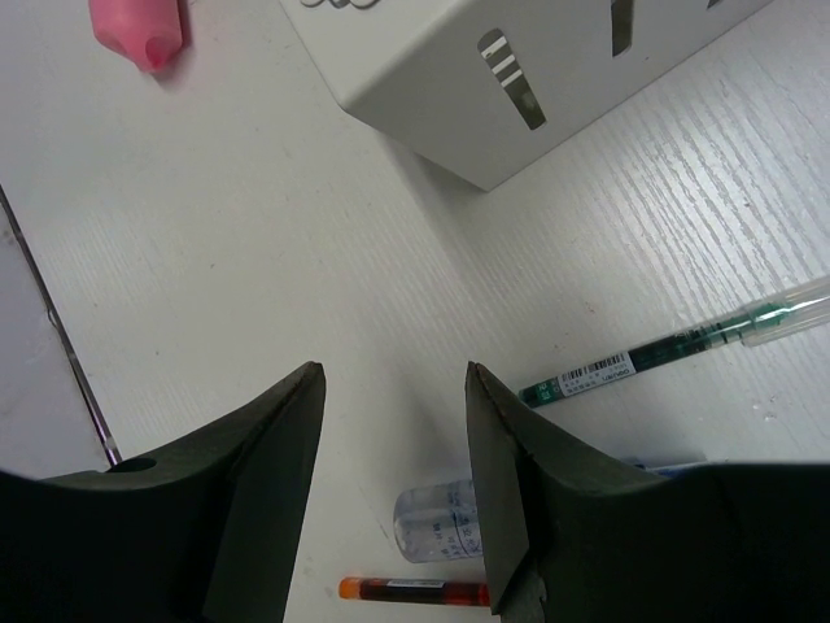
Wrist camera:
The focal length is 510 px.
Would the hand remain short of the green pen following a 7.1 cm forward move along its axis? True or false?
false
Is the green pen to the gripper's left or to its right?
Easy: right.
